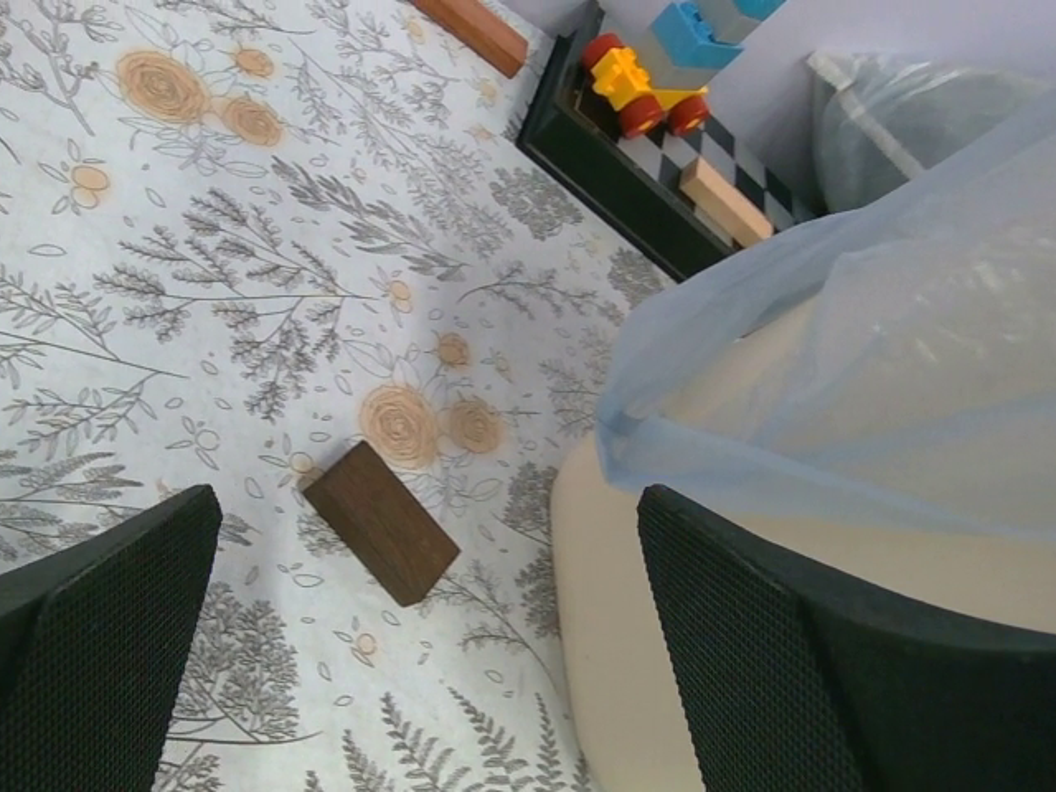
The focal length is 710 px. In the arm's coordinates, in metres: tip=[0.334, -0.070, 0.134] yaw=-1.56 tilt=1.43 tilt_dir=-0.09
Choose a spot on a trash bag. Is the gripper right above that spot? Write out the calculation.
Trash bag: pixel (939, 419)
Spot straight below the gripper: (231, 610)
Offset right in the image ≈ 0.113 m
Offset up in the image ≈ 0.025 m
Image right, in the arm's axes = (cos(yaw), sin(yaw)) = (cos(-1.56), sin(-1.56)) = (0.011, -1.000)
Image up, in the arm's axes = (-sin(yaw), cos(yaw)) = (1.000, 0.011)
Move = offset right × image right + offset up × image up = 0.113 × (0.011, -1.000) + 0.025 × (1.000, 0.011) = (0.026, -0.113) m
Goal = tip + move = (0.334, -0.070) + (0.026, -0.113) = (0.360, -0.183) m
Distance to move = √(0.026² + (-0.113)²) = 0.116 m
Lined up (within 0.02 m)? 0.116 ≥ 0.02, so no
